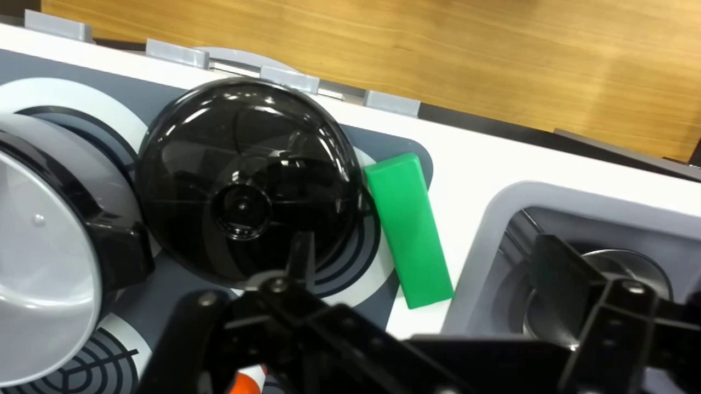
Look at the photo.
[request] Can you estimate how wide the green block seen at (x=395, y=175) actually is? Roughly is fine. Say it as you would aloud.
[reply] One inch
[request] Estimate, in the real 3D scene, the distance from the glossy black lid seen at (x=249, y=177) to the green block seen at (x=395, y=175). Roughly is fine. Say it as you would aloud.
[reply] Three inches
